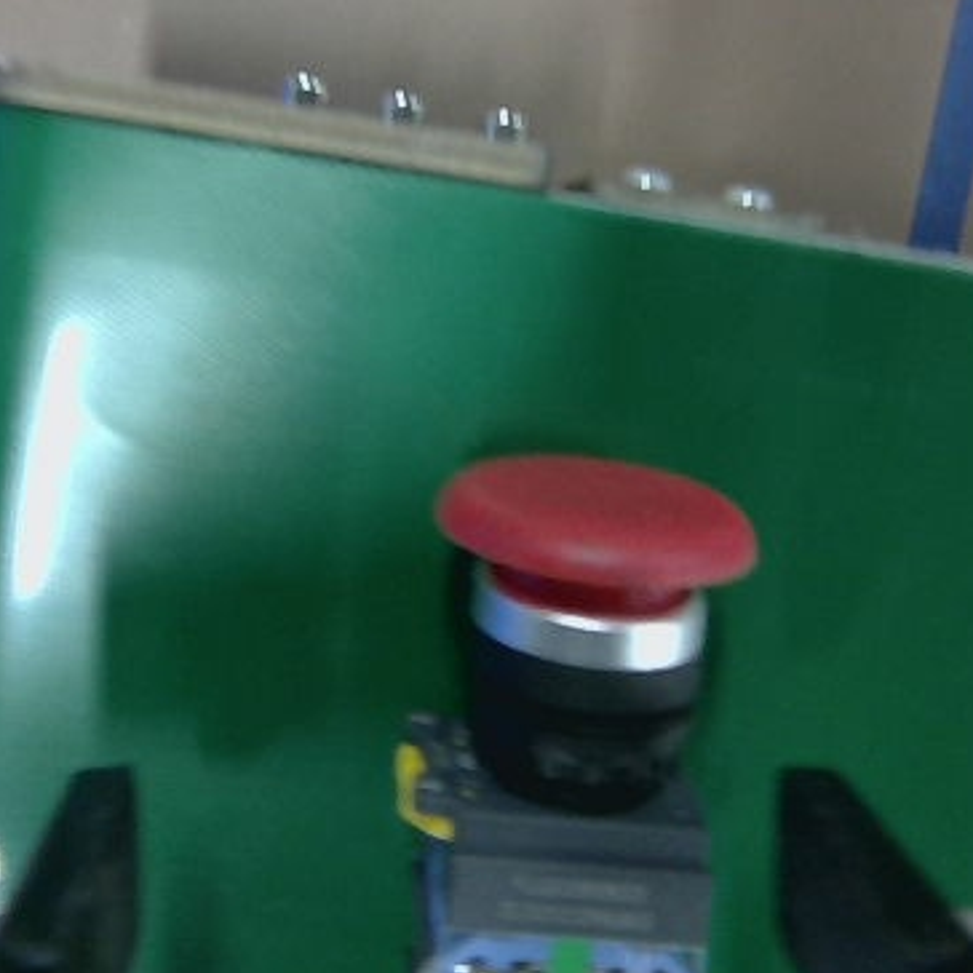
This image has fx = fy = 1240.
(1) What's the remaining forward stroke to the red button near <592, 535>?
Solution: 0.7 centimetres.
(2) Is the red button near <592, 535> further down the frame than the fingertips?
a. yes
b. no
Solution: b.
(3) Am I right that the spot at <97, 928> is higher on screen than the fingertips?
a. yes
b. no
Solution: b.
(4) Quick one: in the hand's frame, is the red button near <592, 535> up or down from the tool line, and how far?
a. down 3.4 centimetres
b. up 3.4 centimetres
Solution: b.
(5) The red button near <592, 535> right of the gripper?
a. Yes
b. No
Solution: a.
